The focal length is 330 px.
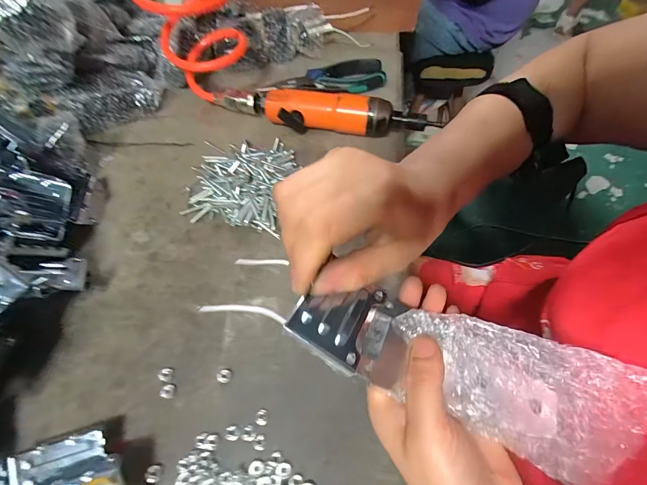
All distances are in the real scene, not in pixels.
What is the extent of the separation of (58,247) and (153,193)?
9.6 centimetres

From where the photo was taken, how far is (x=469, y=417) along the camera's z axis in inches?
7.08

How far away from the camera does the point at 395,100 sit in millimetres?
404

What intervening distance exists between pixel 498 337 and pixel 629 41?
24.2 cm

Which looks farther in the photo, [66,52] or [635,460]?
[66,52]

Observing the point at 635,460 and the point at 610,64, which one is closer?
the point at 635,460

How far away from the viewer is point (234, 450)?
22.5 cm

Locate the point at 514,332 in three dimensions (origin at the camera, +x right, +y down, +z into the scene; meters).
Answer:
(0.118, 0.056, 0.197)

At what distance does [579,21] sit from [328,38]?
7.609 ft

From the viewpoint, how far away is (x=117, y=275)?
0.300 m

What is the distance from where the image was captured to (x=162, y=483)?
21.9 centimetres

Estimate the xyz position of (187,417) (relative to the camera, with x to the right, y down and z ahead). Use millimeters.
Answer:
(-98, 127, 240)

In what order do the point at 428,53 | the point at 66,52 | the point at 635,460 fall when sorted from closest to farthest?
1. the point at 635,460
2. the point at 66,52
3. the point at 428,53

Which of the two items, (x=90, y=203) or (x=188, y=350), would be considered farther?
(x=90, y=203)

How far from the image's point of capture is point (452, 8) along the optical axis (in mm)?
795

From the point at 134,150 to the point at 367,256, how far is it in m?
0.329

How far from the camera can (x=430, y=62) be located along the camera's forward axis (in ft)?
2.984

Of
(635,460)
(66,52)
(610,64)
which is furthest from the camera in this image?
(66,52)

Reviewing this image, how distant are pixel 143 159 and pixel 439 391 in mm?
371

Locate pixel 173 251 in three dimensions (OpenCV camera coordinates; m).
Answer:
(-0.139, 0.009, 0.310)

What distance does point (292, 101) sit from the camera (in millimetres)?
360

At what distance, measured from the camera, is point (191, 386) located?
0.823 ft

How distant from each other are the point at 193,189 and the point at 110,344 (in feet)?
0.521
